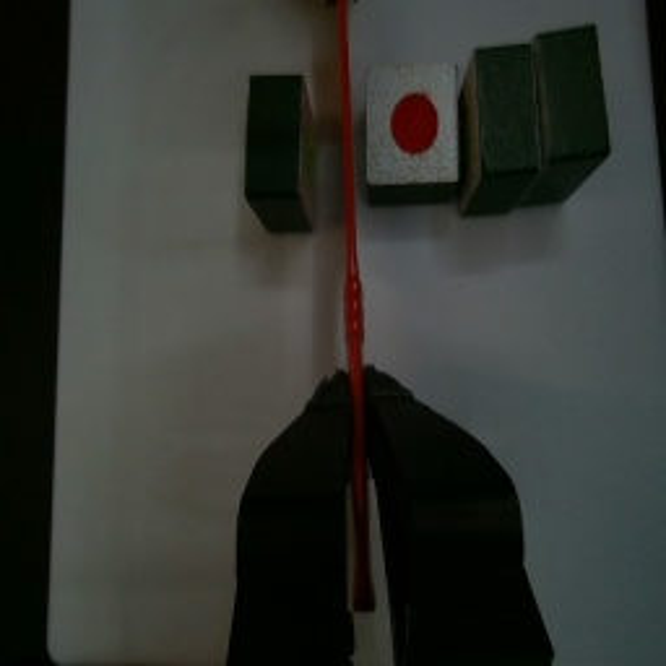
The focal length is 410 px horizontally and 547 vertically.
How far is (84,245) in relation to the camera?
0.197 m

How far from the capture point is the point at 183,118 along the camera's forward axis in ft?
0.650

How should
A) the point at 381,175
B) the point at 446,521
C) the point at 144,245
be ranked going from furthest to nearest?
the point at 144,245
the point at 381,175
the point at 446,521

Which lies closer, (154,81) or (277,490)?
(277,490)

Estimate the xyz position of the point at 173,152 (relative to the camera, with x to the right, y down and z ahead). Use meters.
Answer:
(-0.079, -0.066, 0.197)

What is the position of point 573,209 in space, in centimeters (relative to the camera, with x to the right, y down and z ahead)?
(10.3, -4.0, 17.5)

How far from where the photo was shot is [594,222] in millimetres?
174

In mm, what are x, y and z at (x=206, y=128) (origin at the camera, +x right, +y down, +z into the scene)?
(-63, -75, 196)

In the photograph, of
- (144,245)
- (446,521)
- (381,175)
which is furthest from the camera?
(144,245)

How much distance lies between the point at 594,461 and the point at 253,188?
15.8 cm

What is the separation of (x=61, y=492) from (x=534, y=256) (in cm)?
22.9

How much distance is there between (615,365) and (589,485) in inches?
1.53

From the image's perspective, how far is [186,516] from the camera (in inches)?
7.13

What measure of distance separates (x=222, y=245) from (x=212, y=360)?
40 millimetres

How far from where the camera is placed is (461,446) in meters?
0.085

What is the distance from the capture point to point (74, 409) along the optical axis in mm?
191

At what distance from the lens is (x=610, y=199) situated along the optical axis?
17.4cm

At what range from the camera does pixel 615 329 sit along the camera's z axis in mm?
169

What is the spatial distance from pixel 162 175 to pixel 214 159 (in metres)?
0.027

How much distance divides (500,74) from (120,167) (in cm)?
17.4

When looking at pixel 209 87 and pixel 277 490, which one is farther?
pixel 209 87

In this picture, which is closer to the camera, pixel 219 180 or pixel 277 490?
pixel 277 490

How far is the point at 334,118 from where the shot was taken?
0.187 meters
